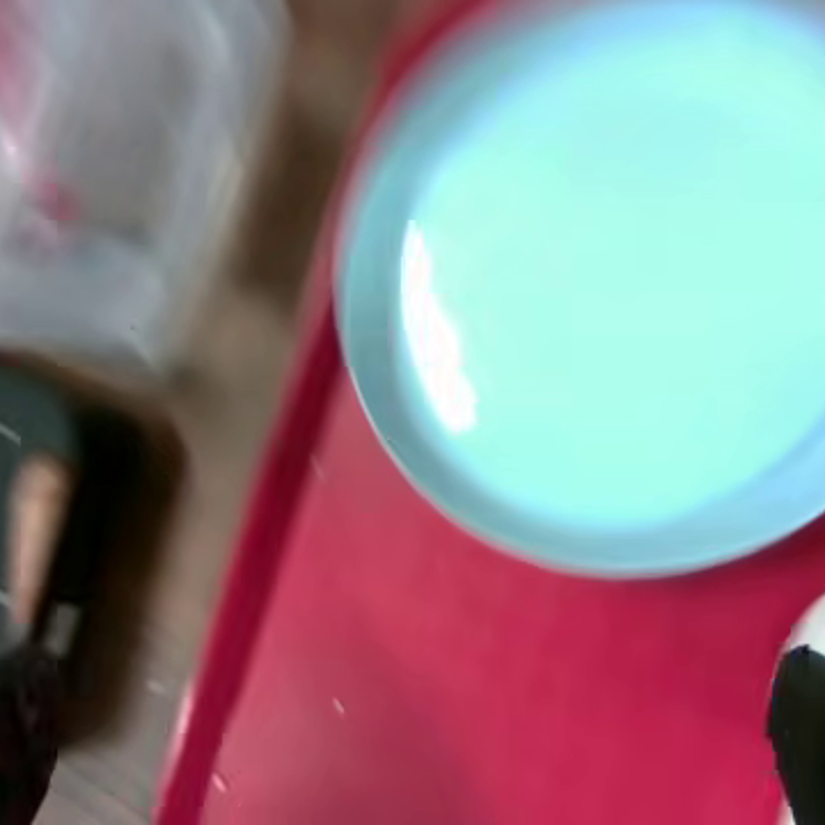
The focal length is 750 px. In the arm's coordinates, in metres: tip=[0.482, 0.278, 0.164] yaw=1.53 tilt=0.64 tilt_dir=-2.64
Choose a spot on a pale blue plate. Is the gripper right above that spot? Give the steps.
Pale blue plate: at (665, 273)
Spot straight below the gripper: (587, 574)
Offset right in the picture ~ 0.025 m
Offset up in the picture ~ 0.095 m
Picture right, in the arm's axes = (cos(yaw), sin(yaw)) = (cos(1.53), sin(1.53)) = (0.041, 0.999)
Picture up, in the arm's axes = (-sin(yaw), cos(yaw)) = (-0.999, 0.041)
Move = offset right * picture right + offset up * picture up = 0.025 * (0.041, 0.999) + 0.095 * (-0.999, 0.041) = (-0.094, 0.029) m
New position = tip + move = (0.482, 0.278) + (-0.094, 0.029) = (0.388, 0.307) m
Length of the move = sqrt((-0.094)**2 + 0.029**2) = 0.098 m
Lined up (within 0.02 m)? 0.098 >= 0.02, so no
